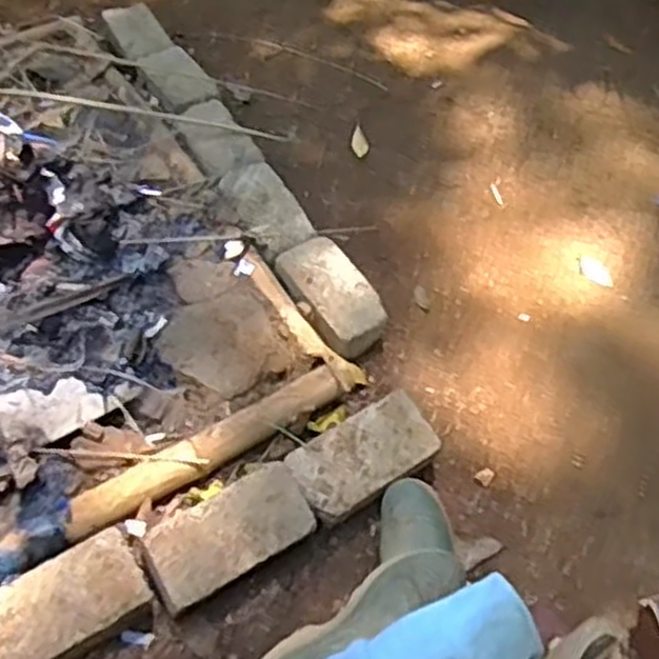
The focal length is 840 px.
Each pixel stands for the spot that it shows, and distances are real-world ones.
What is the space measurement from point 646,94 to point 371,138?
68.0cm

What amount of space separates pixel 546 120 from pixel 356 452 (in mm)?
973

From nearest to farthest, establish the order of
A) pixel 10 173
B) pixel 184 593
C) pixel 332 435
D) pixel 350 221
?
pixel 184 593 → pixel 332 435 → pixel 10 173 → pixel 350 221

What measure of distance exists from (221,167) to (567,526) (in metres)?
0.866

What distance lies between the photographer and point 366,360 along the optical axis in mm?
1401

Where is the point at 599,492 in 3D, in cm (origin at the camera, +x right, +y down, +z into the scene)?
(40.3, 23.5, 128.5)

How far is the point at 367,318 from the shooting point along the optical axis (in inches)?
54.33

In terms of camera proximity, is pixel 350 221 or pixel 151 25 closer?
pixel 350 221

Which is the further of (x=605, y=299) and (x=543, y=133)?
(x=543, y=133)

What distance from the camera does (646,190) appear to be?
1.702m

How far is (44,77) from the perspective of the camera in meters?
1.790

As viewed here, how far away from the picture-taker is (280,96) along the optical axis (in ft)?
5.995

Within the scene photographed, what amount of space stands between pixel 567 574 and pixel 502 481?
16.0cm

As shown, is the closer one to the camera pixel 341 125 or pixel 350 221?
pixel 350 221

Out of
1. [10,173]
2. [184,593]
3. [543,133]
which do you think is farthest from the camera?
[543,133]

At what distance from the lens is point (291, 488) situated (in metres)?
1.189

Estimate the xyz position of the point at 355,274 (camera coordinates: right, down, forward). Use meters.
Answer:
(0.046, -0.099, 1.433)

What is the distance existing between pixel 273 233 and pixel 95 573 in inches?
24.64

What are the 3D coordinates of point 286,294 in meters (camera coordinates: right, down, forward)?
(-0.069, -0.065, 1.419)

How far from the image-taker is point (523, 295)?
1527 millimetres

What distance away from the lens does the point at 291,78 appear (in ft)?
6.132

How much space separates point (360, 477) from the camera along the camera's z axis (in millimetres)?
1212

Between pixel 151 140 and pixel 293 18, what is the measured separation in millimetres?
645
